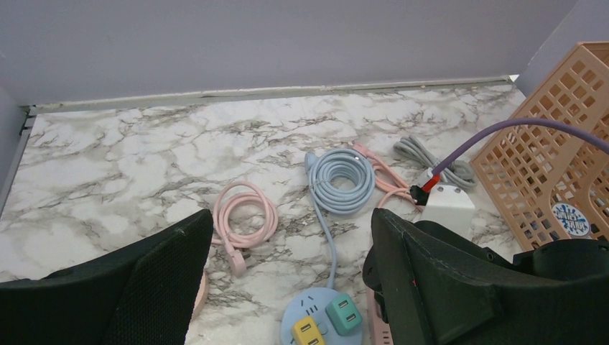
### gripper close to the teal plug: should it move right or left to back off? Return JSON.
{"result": "left"}

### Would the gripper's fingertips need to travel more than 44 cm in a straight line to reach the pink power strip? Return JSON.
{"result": false}

